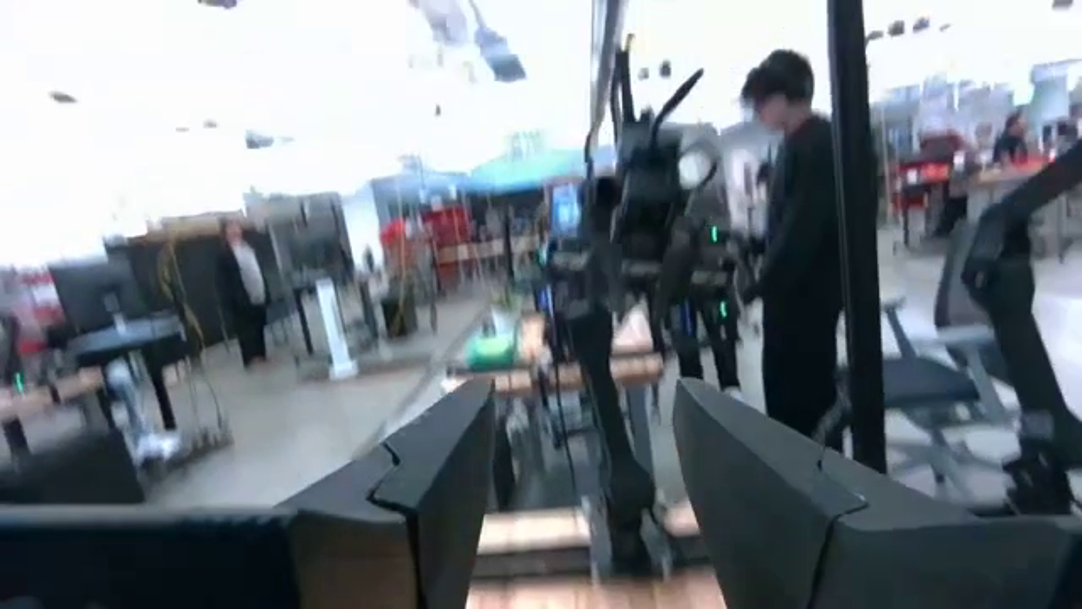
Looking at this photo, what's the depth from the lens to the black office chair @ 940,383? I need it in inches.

87.5

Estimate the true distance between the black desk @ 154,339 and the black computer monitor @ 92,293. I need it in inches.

21.6

